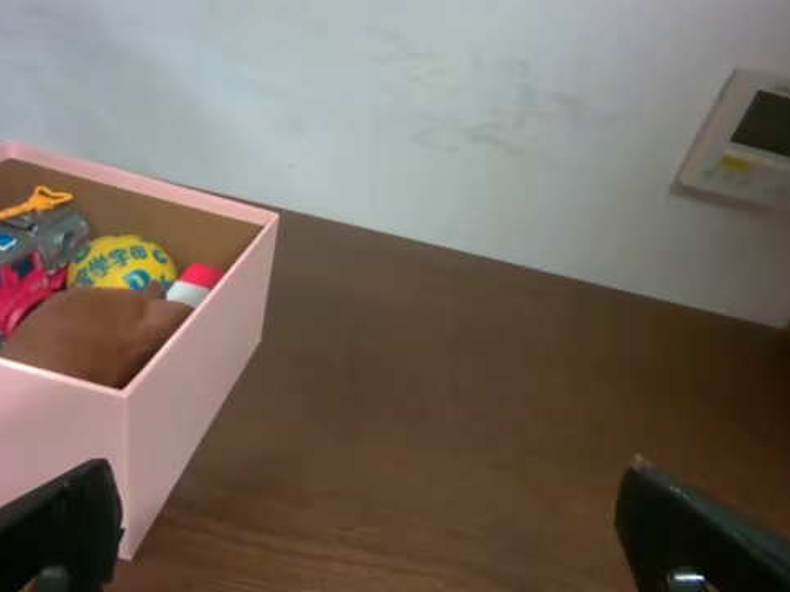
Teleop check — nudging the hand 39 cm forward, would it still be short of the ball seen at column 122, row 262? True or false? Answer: false
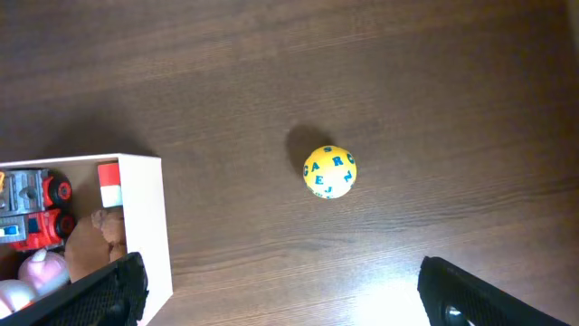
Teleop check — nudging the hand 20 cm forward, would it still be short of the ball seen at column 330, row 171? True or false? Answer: true
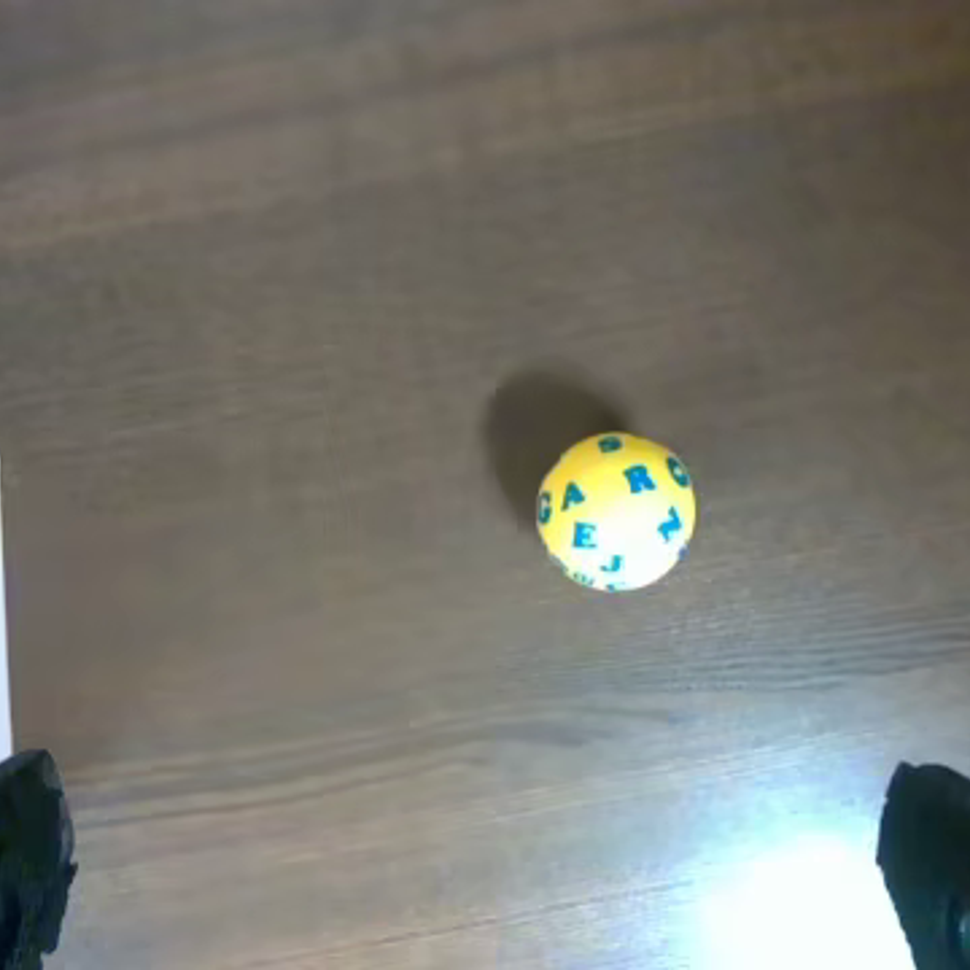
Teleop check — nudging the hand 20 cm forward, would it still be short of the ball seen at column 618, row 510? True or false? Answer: true
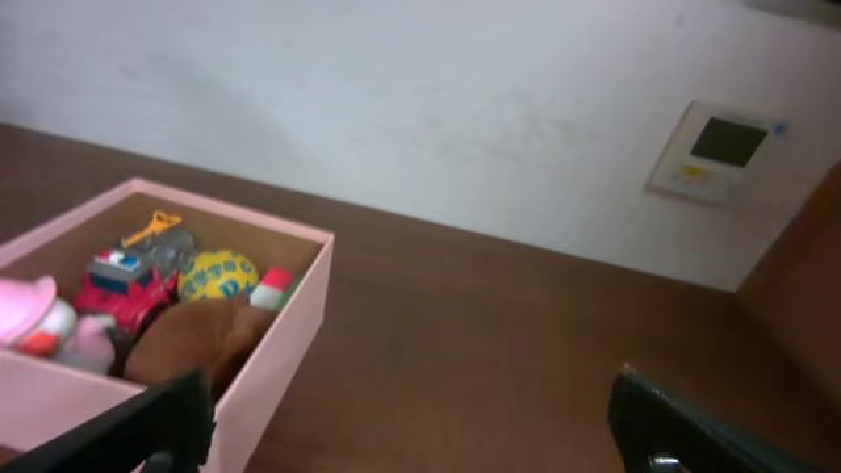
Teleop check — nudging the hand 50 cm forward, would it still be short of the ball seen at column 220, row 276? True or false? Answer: false
